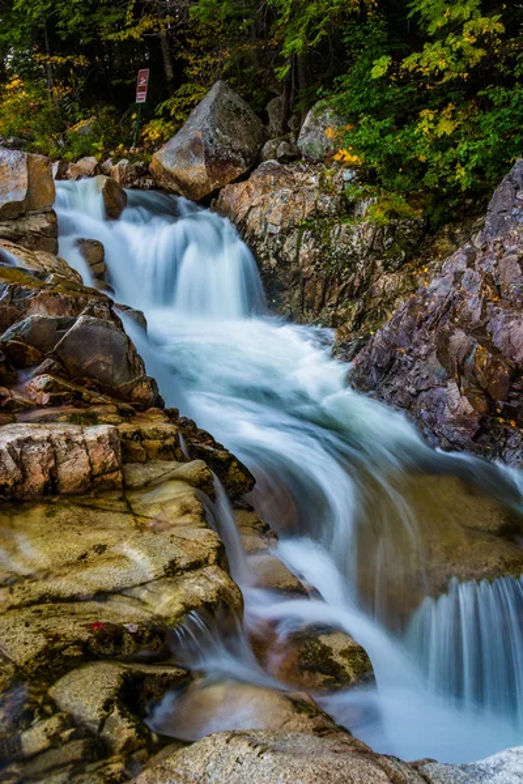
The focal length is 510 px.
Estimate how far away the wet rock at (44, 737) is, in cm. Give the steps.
Edge pixels: (21, 750), (73, 727)
True size ≈ 21.6 cm
Apparent size = √((73 − 21)² + (750 − 727)²) = 57 px
Depth = focal length × true size ÷ apparent size = 510 × 21.6 ÷ 57 = 193.3 cm
